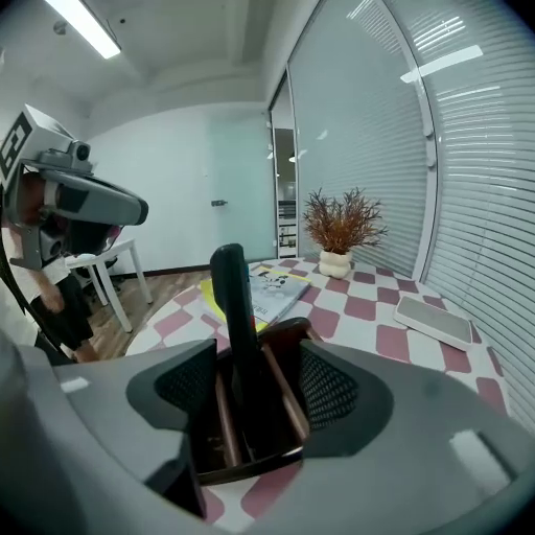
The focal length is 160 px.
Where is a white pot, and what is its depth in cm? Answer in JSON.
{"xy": [334, 264], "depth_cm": 45.5}
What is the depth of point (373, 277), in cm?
45.1
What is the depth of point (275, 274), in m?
0.495
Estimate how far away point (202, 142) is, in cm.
176.7
